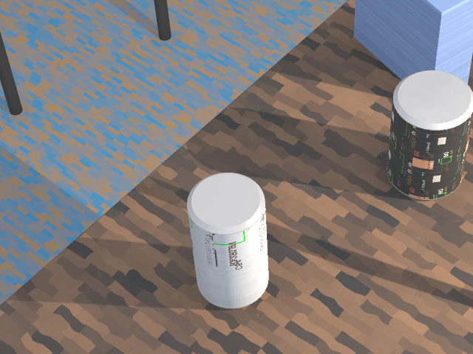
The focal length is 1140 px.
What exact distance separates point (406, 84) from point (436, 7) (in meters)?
0.091

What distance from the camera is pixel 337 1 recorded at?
8.620ft

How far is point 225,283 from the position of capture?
996 millimetres

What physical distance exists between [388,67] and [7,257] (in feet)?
3.945

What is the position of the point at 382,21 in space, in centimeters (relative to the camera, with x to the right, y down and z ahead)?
(15.0, -16.1, 117.4)

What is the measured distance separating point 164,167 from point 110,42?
4.861 ft

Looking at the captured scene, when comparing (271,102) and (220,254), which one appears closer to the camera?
(220,254)

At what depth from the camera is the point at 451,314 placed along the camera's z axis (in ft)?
3.336

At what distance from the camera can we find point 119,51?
8.392 ft

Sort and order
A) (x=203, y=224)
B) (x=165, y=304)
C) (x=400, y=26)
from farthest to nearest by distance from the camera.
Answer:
(x=400, y=26)
(x=165, y=304)
(x=203, y=224)

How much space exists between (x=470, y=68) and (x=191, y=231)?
0.404 meters

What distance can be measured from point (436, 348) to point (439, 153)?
17.8 centimetres

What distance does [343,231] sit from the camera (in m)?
1.081

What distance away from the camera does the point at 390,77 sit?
1205 millimetres

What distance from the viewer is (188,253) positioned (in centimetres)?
107.3

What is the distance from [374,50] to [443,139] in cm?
22.1

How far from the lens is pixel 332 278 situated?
1047 mm

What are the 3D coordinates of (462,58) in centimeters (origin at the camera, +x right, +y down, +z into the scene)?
(22.8, -12.0, 114.9)

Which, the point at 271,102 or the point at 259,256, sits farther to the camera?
the point at 271,102

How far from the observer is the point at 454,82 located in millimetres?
1045

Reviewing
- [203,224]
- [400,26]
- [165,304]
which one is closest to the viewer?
[203,224]

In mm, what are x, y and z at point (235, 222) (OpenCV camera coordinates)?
(-1, 38, 941)
